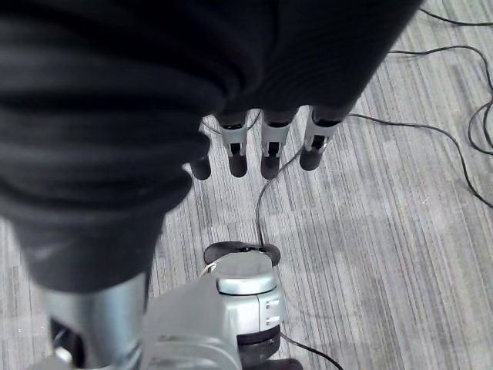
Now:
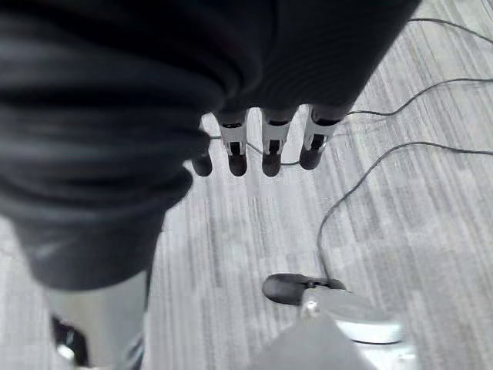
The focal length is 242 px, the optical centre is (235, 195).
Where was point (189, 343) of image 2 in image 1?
hidden
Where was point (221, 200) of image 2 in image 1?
hidden
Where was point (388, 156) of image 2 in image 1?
hidden
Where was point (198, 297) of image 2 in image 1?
hidden
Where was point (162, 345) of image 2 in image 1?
hidden
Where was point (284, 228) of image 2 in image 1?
[224, 197]
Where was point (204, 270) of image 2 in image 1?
hidden
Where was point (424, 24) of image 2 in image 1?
out of view
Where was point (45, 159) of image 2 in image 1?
on the gripper
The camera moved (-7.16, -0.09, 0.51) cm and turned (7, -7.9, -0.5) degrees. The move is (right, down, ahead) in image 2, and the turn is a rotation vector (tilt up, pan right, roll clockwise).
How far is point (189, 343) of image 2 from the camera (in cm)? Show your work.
Same point in image 1: hidden, so can't triangulate
Depth by eye: about 63.8 cm
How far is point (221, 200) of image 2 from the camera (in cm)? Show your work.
Same point in image 1: hidden, so can't triangulate
Depth by eye: about 68.5 cm
